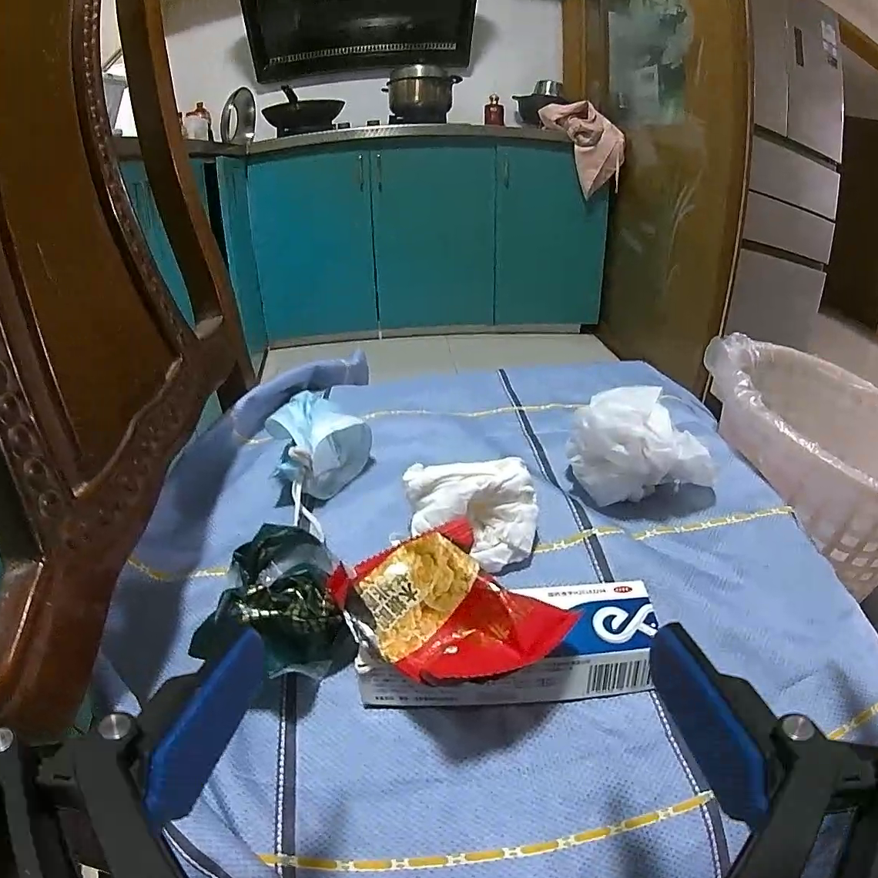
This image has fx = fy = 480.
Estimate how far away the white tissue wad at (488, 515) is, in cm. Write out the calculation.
Actual span ≈ 7.0 cm
Edges: (410, 522), (539, 512)
Span in the image = √((539 - 410)² + (522 - 512)²) = 129 px
Distance from the camera = focal length × actual span / span in the image = 480 × 7.0 / 129 = 26.0 cm
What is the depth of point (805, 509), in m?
0.28
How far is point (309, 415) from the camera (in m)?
0.30
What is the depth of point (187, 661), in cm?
20.1
